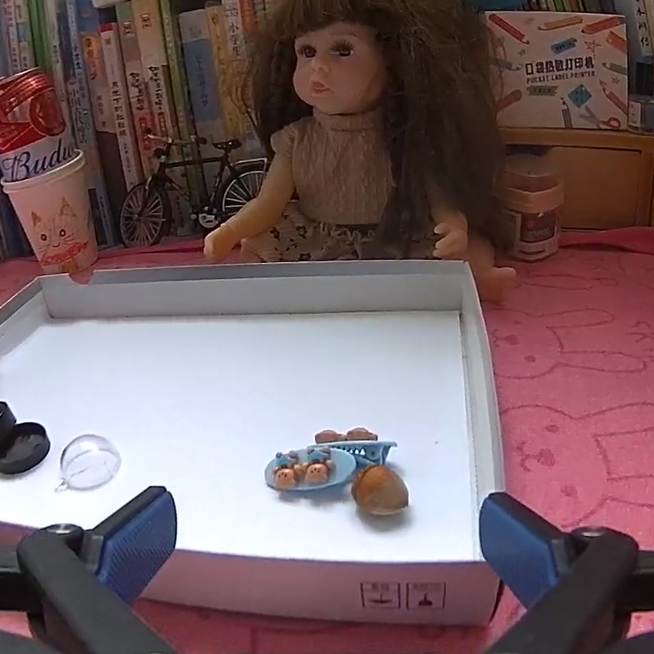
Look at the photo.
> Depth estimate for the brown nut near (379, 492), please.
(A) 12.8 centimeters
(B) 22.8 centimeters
B
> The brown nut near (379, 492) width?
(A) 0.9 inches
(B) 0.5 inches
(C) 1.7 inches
A
